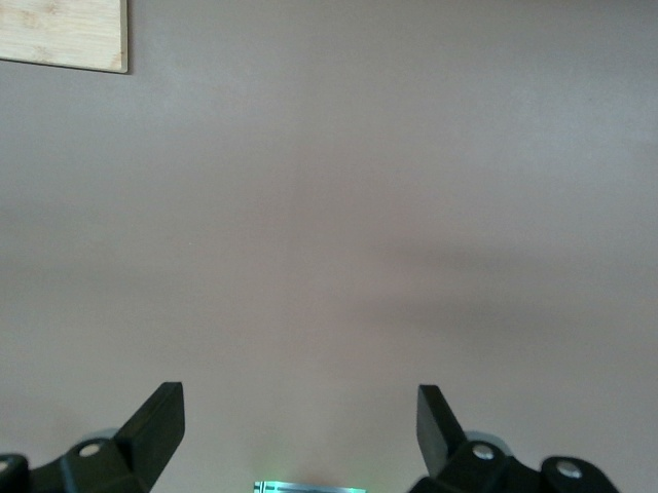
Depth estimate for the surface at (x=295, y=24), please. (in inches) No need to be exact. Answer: The camera is 20 inches from the surface at (x=295, y=24).
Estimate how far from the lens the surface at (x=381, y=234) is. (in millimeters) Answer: Approximately 573 millimeters.
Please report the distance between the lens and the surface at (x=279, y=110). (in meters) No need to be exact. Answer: It's roughly 0.53 meters from the lens.
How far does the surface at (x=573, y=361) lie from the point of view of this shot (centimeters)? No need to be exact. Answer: It's about 63 centimeters away.
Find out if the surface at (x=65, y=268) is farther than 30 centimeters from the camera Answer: Yes
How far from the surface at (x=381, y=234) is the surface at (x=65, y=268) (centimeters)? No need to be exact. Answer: ~47 centimeters
